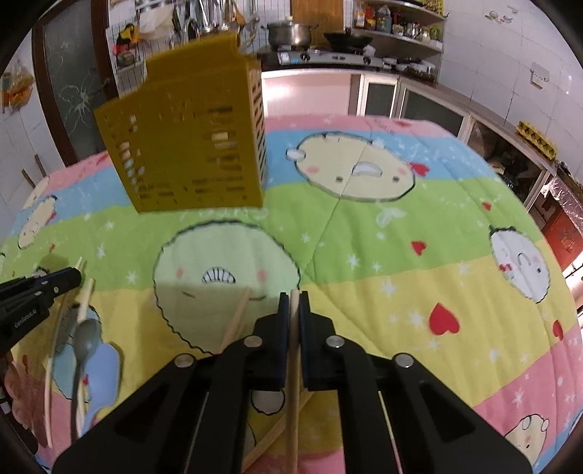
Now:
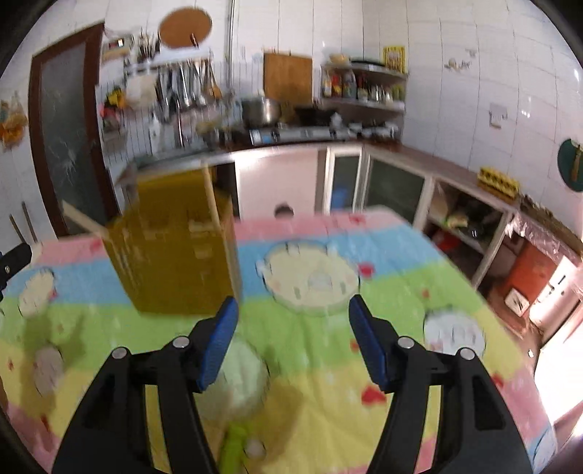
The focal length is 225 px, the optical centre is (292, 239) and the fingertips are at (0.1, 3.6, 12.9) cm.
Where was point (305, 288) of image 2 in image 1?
[348, 174]
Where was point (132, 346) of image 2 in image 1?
[122, 249]
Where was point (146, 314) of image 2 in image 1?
[145, 214]
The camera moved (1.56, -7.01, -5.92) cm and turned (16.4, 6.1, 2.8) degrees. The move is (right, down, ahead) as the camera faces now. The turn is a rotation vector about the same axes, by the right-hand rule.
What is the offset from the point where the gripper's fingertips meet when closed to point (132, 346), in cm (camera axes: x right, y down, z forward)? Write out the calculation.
Same point in image 1: (122, 249)
Lens distortion: too large to triangulate
Depth ~ 20.4 cm
Right of the camera ~ -20.1 cm
Down from the camera ~ 13.5 cm
Offset = (right, down, depth) - fingertips = (-20.1, 13.5, 20.4) - (0.1, 3.6, 12.9) = (-20.2, 9.9, 7.5) cm
Would closing now pinch that exact spot? no
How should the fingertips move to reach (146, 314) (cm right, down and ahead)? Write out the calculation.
Same point in image 1: (145, 214)
Lens distortion: too large to triangulate
Depth ~ 24.7 cm
Right of the camera ~ -19.9 cm
Down from the camera ~ 10.3 cm
Offset = (right, down, depth) - fingertips = (-19.9, 10.3, 24.7) - (0.1, 3.6, 12.9) = (-20.0, 6.7, 11.8) cm
Would closing now pinch that exact spot? no
